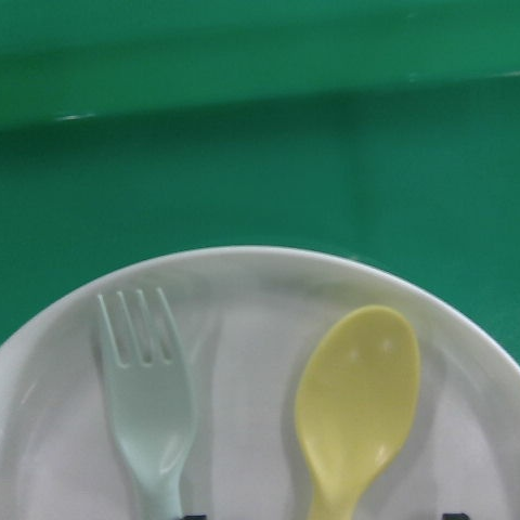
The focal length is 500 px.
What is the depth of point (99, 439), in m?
0.149
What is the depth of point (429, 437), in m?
0.145
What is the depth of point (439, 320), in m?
0.140
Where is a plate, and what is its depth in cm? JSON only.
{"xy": [494, 432], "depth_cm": 14.4}
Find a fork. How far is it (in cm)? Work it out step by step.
Pixel: (154, 413)
Opposite edges: (106, 408), (195, 398)
Span in pixels = √((195 − 106)² + (408 − 398)²) = 90 px
True span ≈ 2.6 cm
Distance from the camera = focal length × true span / span in pixels = 500 × 2.6 / 90 = 14.4 cm
